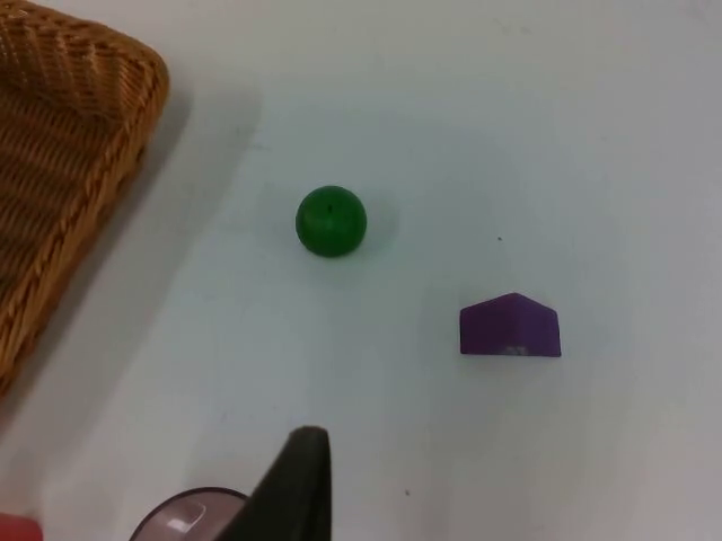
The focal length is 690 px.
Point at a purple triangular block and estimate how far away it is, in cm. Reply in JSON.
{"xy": [510, 327], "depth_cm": 38.8}
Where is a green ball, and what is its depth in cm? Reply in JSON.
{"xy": [331, 220], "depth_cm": 41.6}
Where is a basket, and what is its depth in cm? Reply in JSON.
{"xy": [56, 169], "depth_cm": 46.4}
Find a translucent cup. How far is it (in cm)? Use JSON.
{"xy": [186, 513], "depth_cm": 29.5}
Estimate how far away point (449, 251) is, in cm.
44.5
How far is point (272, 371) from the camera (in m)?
0.41
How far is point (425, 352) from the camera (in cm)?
41.7
